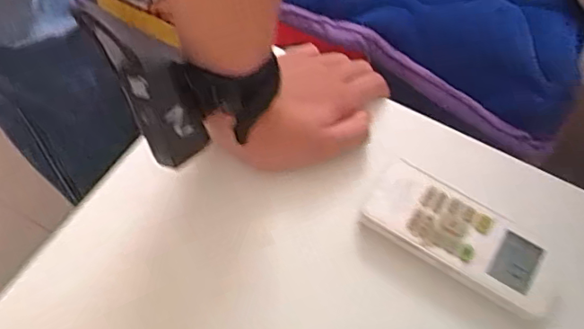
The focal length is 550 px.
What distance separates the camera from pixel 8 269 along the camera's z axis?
853 mm

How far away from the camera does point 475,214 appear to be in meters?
0.361

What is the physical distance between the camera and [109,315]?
1.137ft

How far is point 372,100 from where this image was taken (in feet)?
1.397

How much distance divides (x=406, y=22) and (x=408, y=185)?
0.549 ft

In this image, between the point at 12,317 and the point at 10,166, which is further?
the point at 10,166

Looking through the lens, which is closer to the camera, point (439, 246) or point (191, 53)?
point (191, 53)

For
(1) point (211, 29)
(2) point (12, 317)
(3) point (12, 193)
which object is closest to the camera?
(1) point (211, 29)

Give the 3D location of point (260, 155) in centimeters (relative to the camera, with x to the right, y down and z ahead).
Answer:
(-2.2, -0.7, 38.6)

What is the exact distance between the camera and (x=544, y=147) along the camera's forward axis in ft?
1.473

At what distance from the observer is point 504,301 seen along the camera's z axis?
33.6cm

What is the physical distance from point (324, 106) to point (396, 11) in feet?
0.463

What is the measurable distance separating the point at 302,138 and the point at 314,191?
0.122 feet

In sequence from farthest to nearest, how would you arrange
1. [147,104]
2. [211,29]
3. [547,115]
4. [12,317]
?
[547,115] > [12,317] > [147,104] > [211,29]

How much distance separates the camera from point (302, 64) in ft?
1.329

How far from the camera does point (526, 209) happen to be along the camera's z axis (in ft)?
1.455

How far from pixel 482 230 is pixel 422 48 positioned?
6.96 inches

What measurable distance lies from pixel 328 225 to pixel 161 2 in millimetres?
363

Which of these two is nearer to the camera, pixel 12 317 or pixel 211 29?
pixel 211 29

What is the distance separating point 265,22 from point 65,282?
21.3 centimetres

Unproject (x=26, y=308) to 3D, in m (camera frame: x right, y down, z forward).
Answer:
(-0.166, 0.090, 0.344)

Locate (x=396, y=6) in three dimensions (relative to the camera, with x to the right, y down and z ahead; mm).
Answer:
(92, -138, 475)

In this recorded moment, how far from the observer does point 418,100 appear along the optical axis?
468mm
